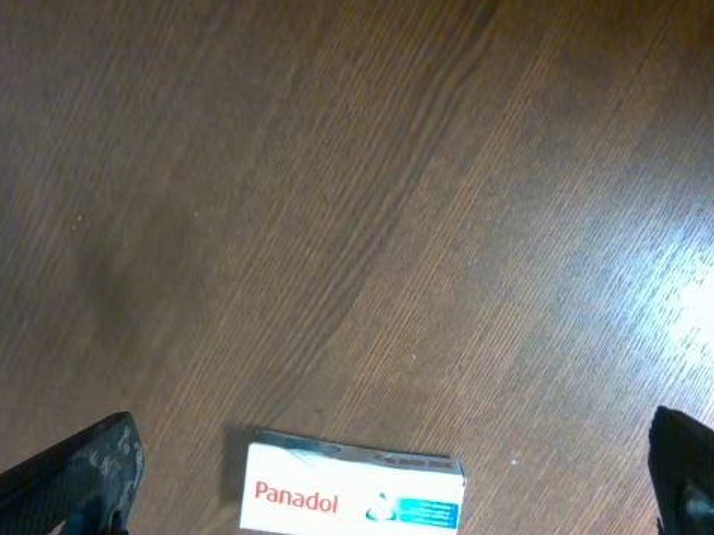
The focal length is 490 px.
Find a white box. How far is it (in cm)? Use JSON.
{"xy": [326, 489], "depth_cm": 26.9}
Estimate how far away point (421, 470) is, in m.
0.271
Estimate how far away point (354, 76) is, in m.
0.286
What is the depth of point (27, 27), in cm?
29.3
